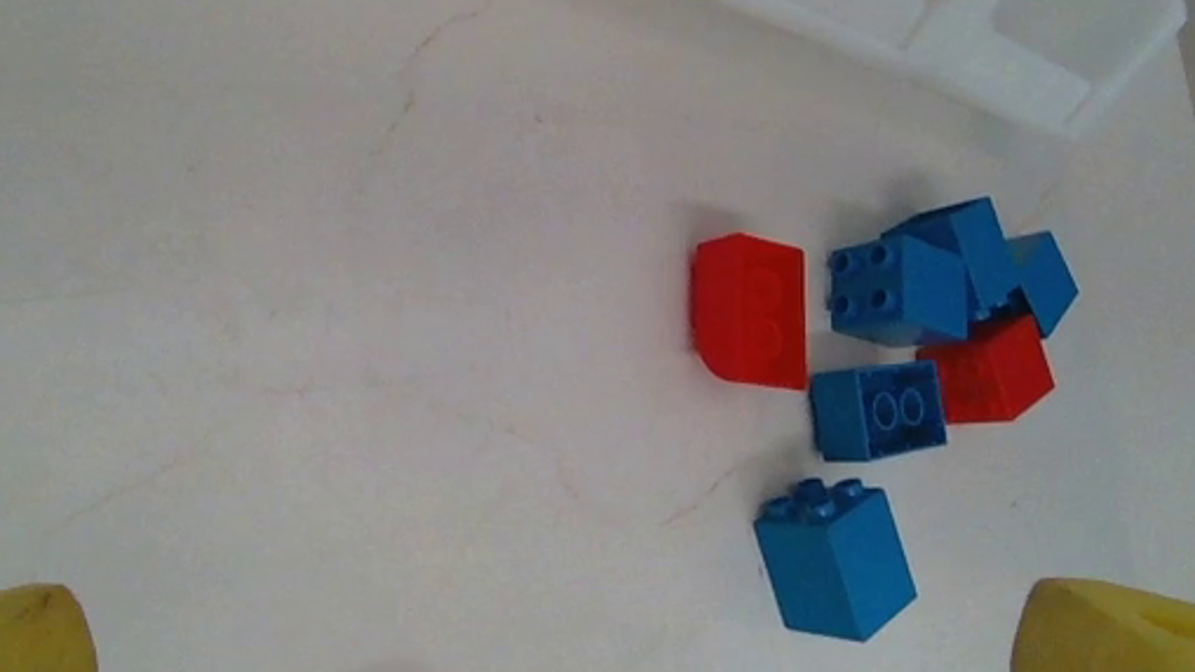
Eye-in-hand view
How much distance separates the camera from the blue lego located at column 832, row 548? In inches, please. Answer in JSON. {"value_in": 11.1}
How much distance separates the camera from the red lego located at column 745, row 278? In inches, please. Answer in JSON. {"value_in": 11.4}
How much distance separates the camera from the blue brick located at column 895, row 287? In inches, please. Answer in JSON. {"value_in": 12.7}
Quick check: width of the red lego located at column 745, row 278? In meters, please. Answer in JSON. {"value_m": 0.037}
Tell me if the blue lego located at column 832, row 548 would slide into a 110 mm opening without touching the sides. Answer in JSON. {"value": true}
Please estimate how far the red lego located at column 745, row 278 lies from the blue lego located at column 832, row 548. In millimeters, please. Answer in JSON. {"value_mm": 87}
